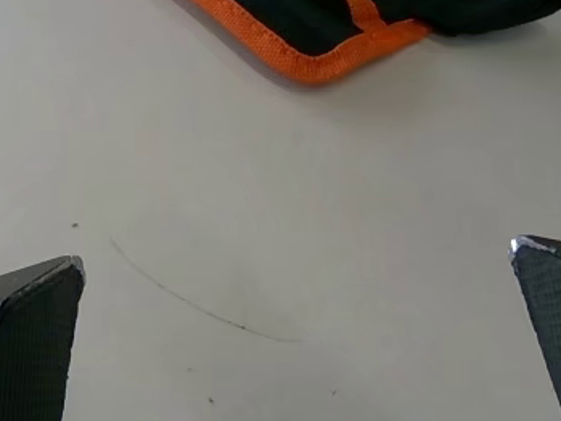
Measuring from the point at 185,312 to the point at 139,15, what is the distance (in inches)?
4.82

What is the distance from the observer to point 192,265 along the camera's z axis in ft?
0.58

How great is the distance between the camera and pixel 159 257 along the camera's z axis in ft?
0.58

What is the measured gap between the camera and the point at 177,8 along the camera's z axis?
23.8 centimetres

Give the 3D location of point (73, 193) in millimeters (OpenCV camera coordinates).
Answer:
(-62, -5, 186)

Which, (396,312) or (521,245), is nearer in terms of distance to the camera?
(521,245)

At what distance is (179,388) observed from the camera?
0.16 meters

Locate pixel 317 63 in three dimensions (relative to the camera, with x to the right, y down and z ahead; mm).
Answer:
(12, -50, 218)

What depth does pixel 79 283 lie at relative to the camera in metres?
0.10

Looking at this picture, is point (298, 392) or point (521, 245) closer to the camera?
point (521, 245)

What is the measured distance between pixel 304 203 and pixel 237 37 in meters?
0.07

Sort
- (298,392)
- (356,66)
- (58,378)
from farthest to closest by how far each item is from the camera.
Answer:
(356,66) → (298,392) → (58,378)

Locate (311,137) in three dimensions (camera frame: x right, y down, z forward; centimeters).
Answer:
(1.0, -2.4, 21.3)

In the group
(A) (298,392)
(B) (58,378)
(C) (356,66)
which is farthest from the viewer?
(C) (356,66)

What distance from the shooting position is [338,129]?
21.7 cm

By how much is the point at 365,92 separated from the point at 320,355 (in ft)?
0.34

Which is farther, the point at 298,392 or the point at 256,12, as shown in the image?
the point at 256,12

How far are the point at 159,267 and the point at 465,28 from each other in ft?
0.49

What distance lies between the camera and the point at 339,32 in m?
0.23

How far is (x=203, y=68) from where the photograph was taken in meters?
0.22

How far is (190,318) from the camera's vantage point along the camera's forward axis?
169 millimetres

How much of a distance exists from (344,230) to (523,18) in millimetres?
116

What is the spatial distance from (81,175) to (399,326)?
10.3 cm
